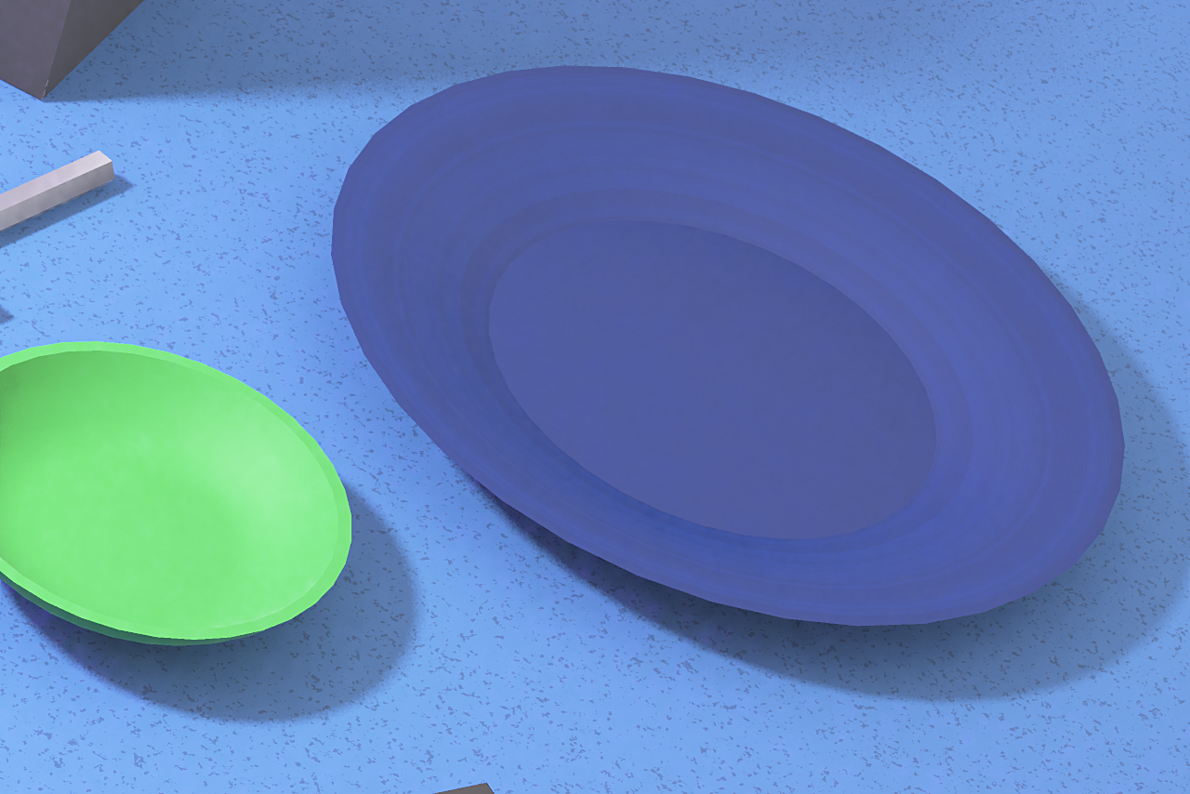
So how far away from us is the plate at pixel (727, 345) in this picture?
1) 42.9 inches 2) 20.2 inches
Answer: 1
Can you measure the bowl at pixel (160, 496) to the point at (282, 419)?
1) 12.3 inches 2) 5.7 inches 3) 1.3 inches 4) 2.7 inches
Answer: 3
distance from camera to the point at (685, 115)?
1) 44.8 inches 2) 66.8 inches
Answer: 1
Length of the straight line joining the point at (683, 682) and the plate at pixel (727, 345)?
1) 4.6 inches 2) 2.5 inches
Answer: 1
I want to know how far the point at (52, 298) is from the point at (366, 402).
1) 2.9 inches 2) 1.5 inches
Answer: 1
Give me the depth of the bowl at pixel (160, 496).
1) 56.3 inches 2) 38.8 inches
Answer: 2
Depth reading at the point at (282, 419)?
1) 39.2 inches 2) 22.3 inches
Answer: 1
